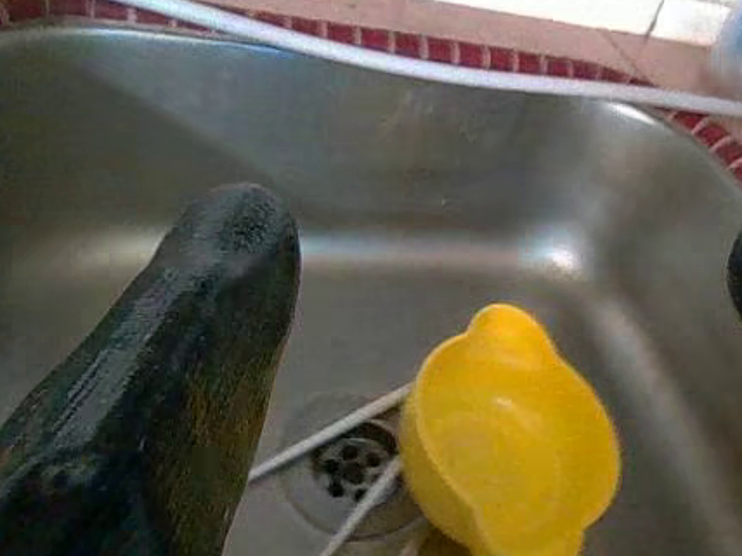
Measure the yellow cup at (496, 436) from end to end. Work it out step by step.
True span ≈ 10.5 cm
Edges: (428, 355), (583, 540)
Span in pixels = √((583 - 428)² + (540 - 355)²) = 241 px
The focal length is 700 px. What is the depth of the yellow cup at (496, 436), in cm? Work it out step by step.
Depth = focal length × true span / span in pixels = 700 × 10.5 / 241 = 30.5 cm
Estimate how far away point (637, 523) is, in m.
0.363
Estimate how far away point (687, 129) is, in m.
0.421
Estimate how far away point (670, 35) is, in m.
0.520
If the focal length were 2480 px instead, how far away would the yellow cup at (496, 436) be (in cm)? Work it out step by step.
Depth = focal length × true span / span in pixels = 2480 × 10.5 / 241 = 108.0 cm
